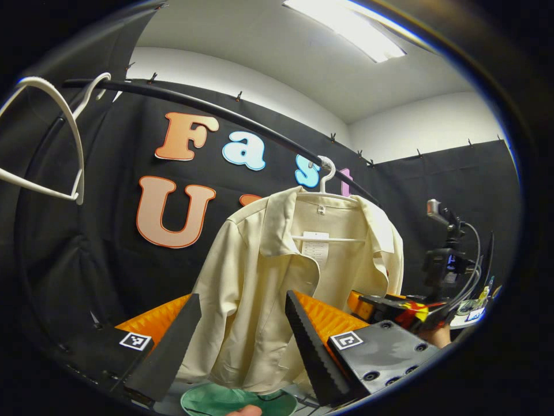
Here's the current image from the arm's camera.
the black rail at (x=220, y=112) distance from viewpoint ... 22.6 centimeters
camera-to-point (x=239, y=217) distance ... 35.6 centimeters
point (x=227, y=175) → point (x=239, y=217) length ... 47.8 centimeters
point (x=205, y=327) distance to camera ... 27.4 centimeters
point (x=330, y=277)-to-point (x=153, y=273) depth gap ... 22.7 centimeters
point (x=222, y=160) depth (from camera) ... 77.7 centimeters
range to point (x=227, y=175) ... 77.4 centimeters
